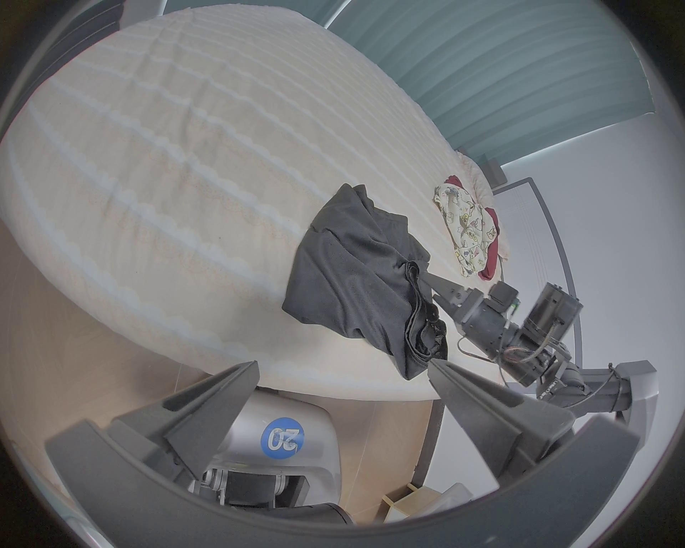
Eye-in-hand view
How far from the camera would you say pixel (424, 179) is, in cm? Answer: 51
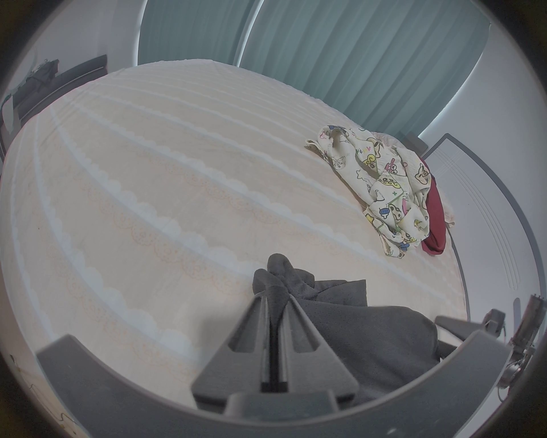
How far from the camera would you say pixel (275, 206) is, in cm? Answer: 17
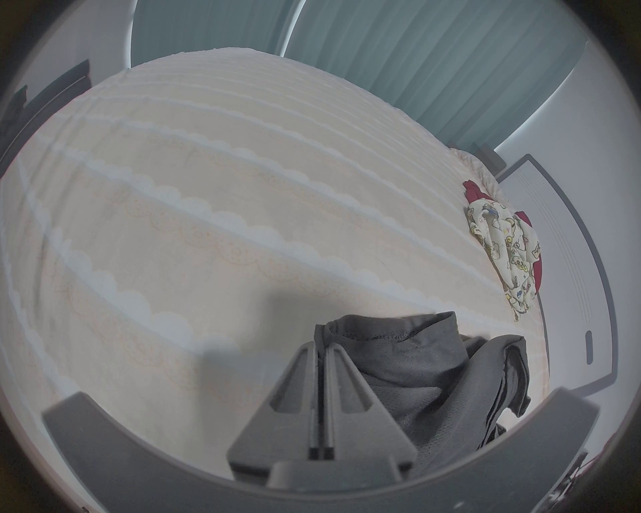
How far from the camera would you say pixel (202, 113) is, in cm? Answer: 15
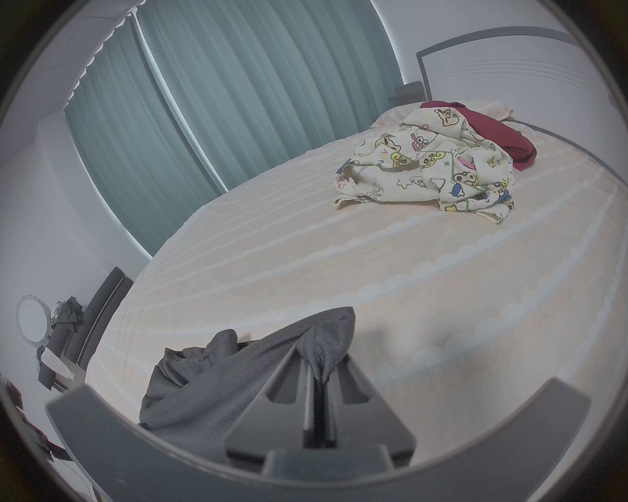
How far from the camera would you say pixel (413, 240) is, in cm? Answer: 19
